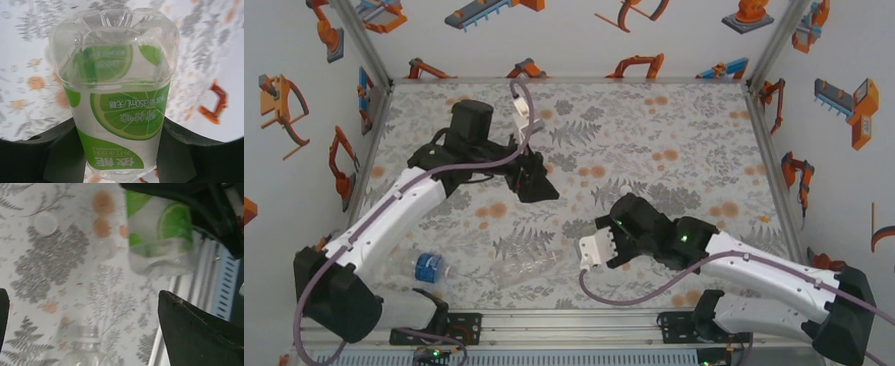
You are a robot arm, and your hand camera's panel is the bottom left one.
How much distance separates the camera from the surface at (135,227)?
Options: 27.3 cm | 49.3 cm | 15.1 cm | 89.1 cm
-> 27.3 cm
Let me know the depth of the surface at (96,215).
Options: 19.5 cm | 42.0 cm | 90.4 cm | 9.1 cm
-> 42.0 cm
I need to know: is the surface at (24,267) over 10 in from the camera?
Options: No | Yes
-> Yes
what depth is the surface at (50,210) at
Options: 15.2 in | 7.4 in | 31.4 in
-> 15.2 in
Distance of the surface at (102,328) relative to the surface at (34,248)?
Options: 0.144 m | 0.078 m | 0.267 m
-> 0.144 m
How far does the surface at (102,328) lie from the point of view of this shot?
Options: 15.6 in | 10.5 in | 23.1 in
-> 15.6 in
